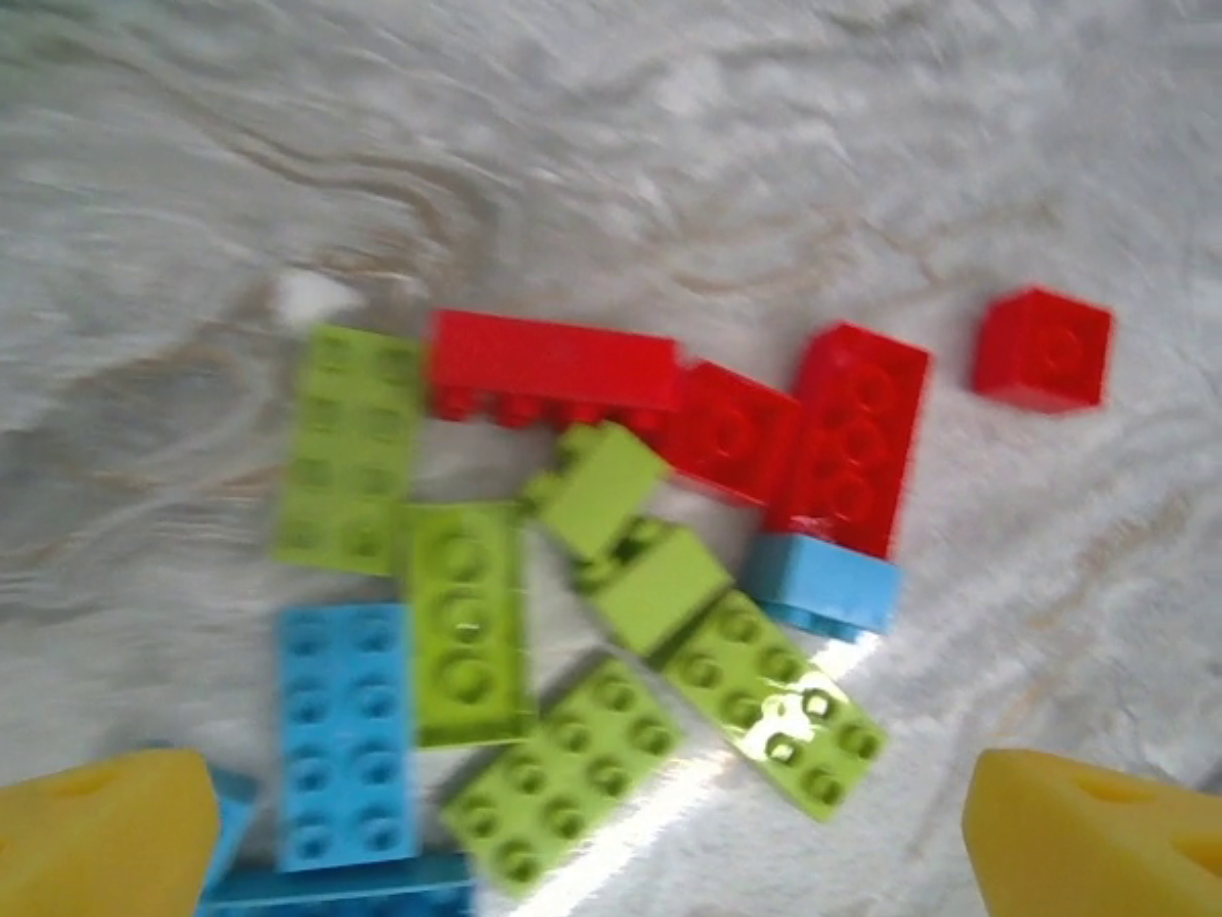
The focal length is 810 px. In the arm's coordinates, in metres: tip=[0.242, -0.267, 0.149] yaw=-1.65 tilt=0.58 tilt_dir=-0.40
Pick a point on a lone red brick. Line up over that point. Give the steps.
Lone red brick: pixel (1040, 348)
Spot straight below the gripper: (493, 670)
Gap right in the picture ≈ 0.163 m
Gap up in the picture ≈ 0.092 m
Picture right, in the arm's axes = (cos(yaw), sin(yaw)) = (cos(-1.65), sin(-1.65)) = (-0.079, -0.997)
Picture up, in the arm's axes = (-sin(yaw), cos(yaw)) = (0.997, -0.079)
Move = gap right × picture right + gap up × picture up = 0.163 × (-0.079, -0.997) + 0.092 × (0.997, -0.079) = (0.079, -0.170) m
New position = tip + move = (0.242, -0.267) + (0.079, -0.170) = (0.321, -0.437) m
Distance to move = √(0.079² + (-0.170)²) = 0.187 m
Already lined up (within 0.02 m)? 0.187 ≥ 0.02, so no
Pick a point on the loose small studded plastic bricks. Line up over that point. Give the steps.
Loose small studded plastic bricks: pixel (465, 621)
Spot straight below the gripper: (493, 670)
Gap right in the picture ≈ -0.007 m
Gap up in the picture ≈ 0.013 m
Picture right, in the arm's axes = (cos(yaw), sin(yaw)) = (cos(-1.65), sin(-1.65)) = (-0.079, -0.997)
Picture up, in the arm's axes = (-sin(yaw), cos(yaw)) = (0.997, -0.079)
Move = gap right × picture right + gap up × picture up = -0.007 × (-0.079, -0.997) + 0.013 × (0.997, -0.079) = (0.014, 0.006) m
New position = tip + move = (0.242, -0.267) + (0.014, 0.006) = (0.256, -0.261) m
Distance to move = √(0.014² + 0.006²) = 0.015 m
Already lined up (within 0.02 m)? 0.015 < 0.02, so yes
